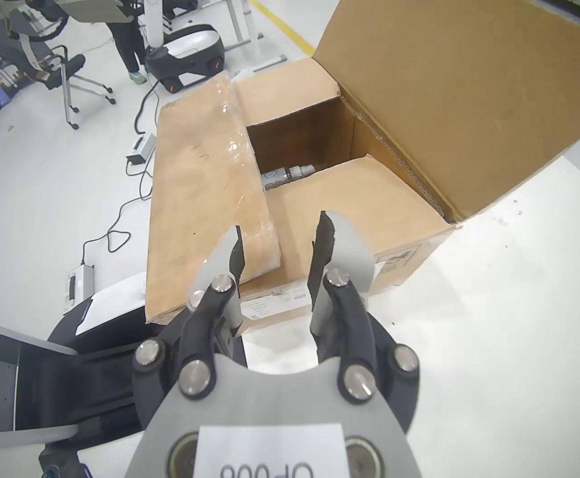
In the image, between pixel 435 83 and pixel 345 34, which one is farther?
pixel 345 34

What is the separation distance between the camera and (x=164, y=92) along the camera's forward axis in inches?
76.38

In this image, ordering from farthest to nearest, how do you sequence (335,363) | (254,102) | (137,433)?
(137,433) → (254,102) → (335,363)

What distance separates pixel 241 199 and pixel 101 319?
2.427 feet

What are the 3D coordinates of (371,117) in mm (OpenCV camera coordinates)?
(91, -115, 211)

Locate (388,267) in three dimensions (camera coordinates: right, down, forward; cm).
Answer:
(9.1, 3.1, 18.1)

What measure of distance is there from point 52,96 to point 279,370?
418.5 cm

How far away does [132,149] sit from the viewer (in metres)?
1.476

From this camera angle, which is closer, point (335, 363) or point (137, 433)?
point (335, 363)

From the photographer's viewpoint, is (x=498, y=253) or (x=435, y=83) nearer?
(x=435, y=83)

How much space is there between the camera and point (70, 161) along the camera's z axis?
1.716 metres

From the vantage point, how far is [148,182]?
137.4 cm

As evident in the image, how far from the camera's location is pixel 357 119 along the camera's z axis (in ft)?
0.753

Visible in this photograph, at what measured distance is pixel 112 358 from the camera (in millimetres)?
606

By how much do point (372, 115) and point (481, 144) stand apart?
4.25 inches

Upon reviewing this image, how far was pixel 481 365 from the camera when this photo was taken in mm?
221

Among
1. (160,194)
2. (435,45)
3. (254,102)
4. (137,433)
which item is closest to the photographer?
(435,45)

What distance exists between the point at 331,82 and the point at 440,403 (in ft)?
1.265

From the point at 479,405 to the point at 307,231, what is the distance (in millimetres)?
269

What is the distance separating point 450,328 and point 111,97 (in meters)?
3.091

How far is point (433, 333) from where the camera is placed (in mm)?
247

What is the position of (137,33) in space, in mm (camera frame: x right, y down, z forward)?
(-1084, -1518, 1527)

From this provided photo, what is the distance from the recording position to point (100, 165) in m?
1.587
